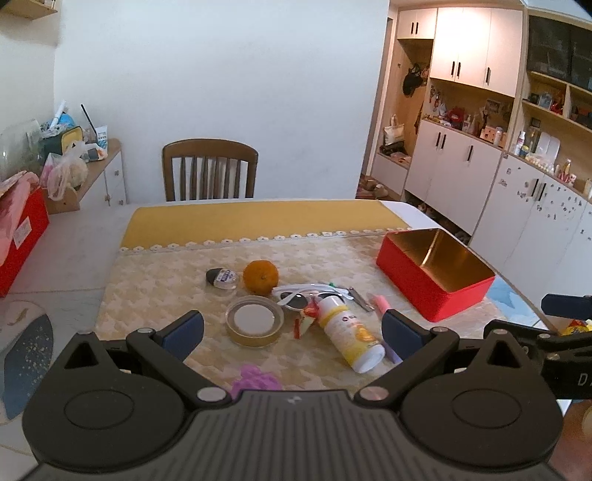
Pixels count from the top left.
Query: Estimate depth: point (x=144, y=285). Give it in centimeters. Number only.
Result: 39.3
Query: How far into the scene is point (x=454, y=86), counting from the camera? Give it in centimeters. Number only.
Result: 200.9
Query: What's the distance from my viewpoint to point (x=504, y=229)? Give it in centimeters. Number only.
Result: 170.7
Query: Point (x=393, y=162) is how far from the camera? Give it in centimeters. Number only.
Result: 289.0
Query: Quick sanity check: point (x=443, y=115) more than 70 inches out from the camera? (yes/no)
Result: yes
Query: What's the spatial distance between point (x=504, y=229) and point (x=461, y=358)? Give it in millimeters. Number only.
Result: 2280
